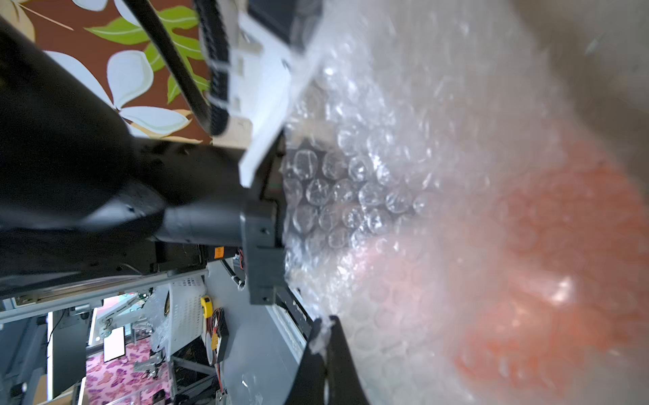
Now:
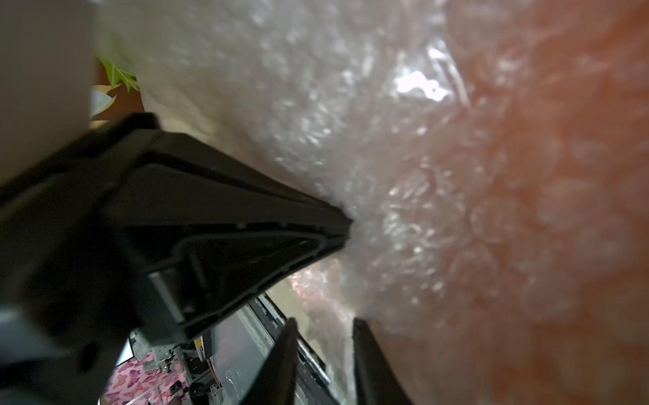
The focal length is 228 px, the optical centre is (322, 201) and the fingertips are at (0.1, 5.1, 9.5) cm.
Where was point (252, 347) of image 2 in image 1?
[283, 352]
